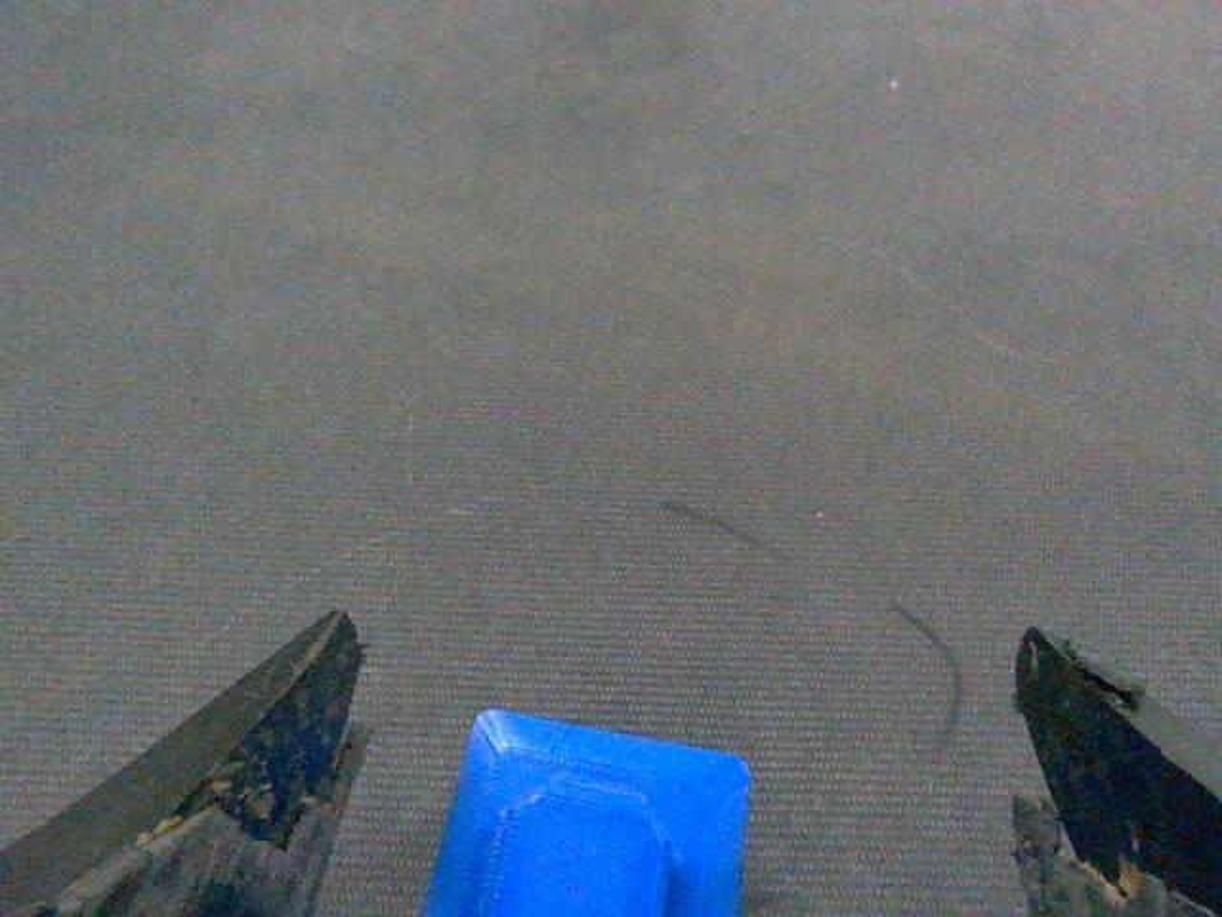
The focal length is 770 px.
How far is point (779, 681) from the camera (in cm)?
19.9
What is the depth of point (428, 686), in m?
0.197
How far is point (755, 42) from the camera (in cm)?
38.4
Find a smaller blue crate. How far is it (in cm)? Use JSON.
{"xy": [575, 820], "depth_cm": 10.4}
